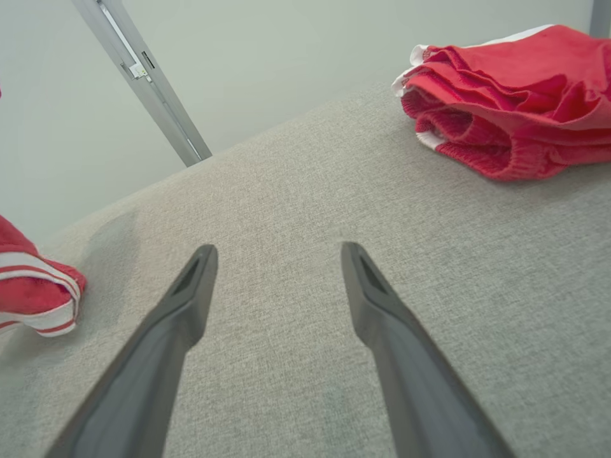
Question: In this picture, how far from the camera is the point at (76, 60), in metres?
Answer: 0.563 metres

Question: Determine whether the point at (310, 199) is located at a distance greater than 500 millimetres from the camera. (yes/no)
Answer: no

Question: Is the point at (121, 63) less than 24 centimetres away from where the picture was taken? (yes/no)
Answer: no

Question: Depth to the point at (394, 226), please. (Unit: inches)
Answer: 8.2 inches

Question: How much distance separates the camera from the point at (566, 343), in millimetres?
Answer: 139 millimetres

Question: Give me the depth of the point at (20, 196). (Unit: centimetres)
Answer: 69.6 centimetres

